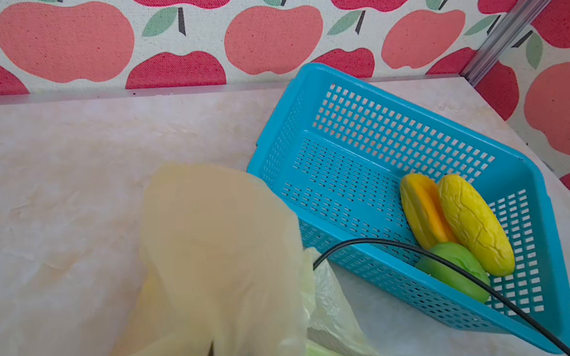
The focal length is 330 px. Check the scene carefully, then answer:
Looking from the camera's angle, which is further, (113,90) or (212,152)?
(113,90)

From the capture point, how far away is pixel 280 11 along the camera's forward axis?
54.9 cm

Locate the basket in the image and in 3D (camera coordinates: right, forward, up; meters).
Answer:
(403, 118), at (0.173, 0.529, 0.086)

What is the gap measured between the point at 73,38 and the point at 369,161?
0.50m

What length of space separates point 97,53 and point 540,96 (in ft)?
2.85

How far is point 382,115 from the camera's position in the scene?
1.756ft

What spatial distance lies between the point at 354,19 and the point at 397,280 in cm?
44.3

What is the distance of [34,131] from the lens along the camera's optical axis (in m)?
0.42

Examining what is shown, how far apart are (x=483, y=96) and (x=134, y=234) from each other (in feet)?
2.80

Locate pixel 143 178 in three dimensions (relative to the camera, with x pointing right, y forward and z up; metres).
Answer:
(-0.199, 0.435, 0.000)

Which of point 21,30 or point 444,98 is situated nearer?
point 21,30

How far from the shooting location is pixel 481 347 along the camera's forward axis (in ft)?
1.51

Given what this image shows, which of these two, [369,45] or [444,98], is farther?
[444,98]

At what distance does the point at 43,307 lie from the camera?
12.55 inches

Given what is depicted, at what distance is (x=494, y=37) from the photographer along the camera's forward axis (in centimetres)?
79.9

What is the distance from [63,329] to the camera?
0.32 meters

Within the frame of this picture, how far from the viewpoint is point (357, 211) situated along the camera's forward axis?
516 millimetres

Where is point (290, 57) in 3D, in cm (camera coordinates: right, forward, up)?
(0.6, 63.4, 21.9)
